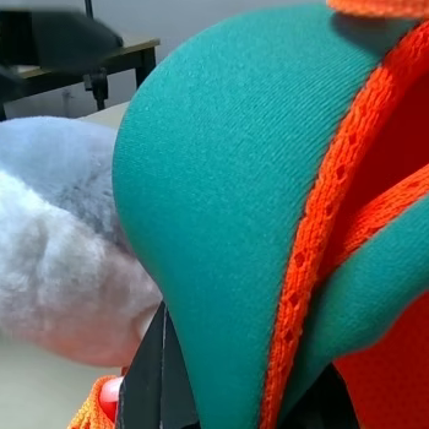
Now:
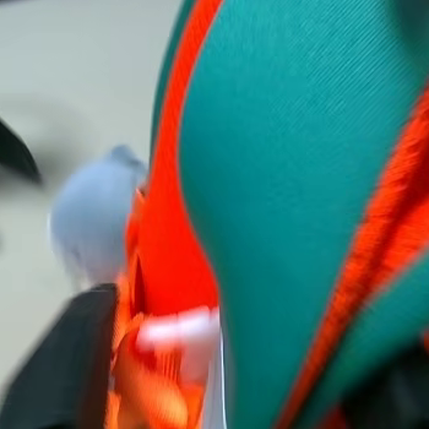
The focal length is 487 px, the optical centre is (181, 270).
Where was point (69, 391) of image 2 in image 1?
on the gripper
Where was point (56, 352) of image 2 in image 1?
on the gripper
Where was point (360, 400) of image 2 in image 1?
on the gripper
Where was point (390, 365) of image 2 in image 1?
on the gripper
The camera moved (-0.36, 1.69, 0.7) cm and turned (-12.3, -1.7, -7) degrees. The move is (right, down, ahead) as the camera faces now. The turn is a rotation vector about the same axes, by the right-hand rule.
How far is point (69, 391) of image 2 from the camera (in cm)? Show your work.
In image 1: it moves with the camera, so can't triangulate
Depth by eye ~ 7.7 cm
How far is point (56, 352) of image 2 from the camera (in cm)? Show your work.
In image 1: it moves with the camera, so can't triangulate
Depth by eye ~ 8.6 cm
